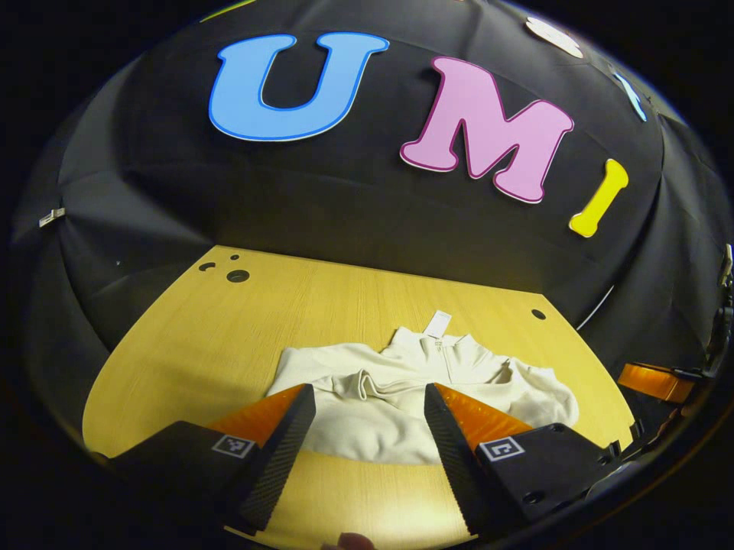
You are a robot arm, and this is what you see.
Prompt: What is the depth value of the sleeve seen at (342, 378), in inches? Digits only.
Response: 12.8

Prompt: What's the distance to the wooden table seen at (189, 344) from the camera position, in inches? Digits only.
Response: 12.6

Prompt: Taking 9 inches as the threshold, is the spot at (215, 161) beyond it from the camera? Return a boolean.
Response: true

